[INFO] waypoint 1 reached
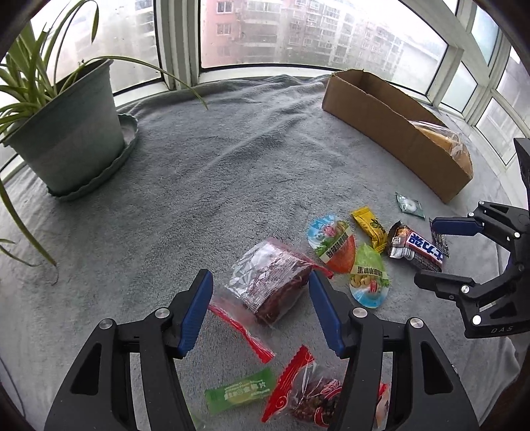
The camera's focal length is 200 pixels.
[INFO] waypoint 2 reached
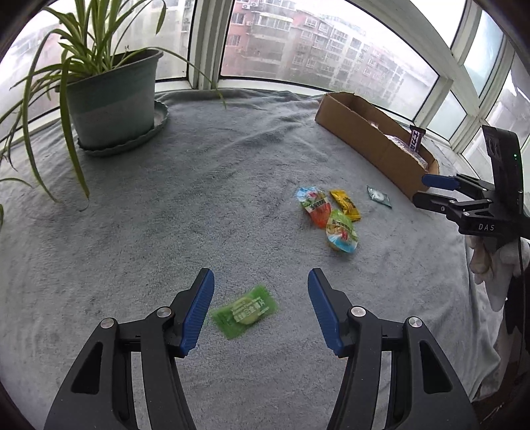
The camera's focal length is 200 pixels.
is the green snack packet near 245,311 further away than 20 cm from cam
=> no
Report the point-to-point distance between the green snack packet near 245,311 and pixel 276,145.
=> 22.2 cm
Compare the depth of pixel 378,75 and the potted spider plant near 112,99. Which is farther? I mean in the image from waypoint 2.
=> pixel 378,75
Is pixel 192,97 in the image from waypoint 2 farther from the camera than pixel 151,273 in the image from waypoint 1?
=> yes
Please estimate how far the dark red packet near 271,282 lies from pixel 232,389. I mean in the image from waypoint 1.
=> 7.7 cm
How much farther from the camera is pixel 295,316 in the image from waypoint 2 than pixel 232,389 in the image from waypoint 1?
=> 5.6 cm
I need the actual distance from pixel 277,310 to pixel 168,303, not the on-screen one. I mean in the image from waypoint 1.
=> 7.6 cm
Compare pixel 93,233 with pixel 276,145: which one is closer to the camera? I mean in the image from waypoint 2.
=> pixel 93,233
